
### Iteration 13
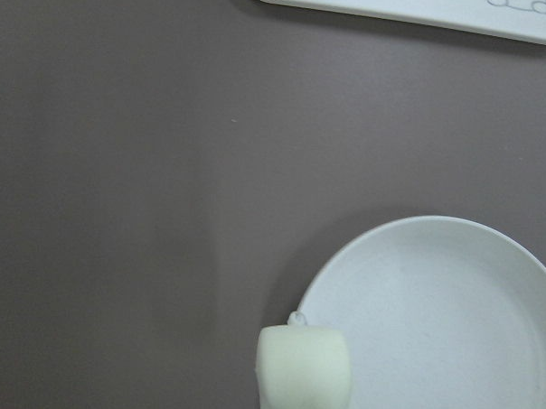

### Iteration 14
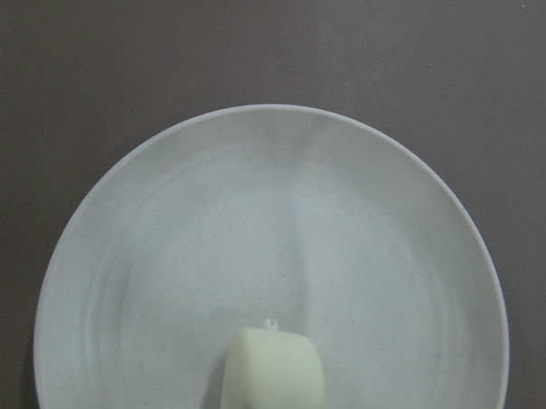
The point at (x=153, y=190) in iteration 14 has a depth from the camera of 0.19 m.
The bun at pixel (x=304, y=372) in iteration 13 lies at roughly 0.13 m from the camera.
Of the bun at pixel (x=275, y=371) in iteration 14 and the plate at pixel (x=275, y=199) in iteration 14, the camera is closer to the bun.
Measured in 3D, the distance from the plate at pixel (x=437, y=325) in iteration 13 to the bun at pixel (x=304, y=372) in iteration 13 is 0.18 m.
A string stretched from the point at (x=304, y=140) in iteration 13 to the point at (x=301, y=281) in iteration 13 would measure 0.10 m.
